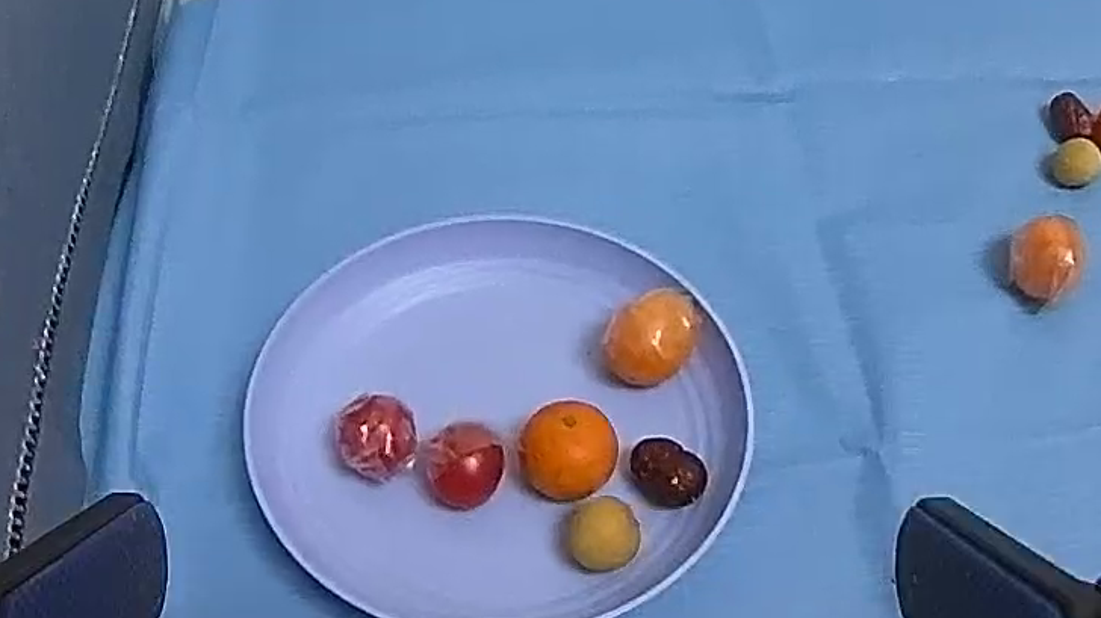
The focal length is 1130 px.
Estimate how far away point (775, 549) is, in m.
0.420
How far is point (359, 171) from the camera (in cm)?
55.9
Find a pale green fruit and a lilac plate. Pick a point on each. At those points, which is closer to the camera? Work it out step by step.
Pale green fruit: at (1074, 163), depth ≈ 53.8 cm
Lilac plate: at (330, 540), depth ≈ 41.6 cm
Comparison: 41.6 < 53.8
Closer to the camera: lilac plate
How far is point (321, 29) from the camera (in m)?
0.636
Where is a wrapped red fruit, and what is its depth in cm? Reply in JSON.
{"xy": [375, 438], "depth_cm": 42.5}
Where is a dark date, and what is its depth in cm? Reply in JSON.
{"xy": [666, 470], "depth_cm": 42.4}
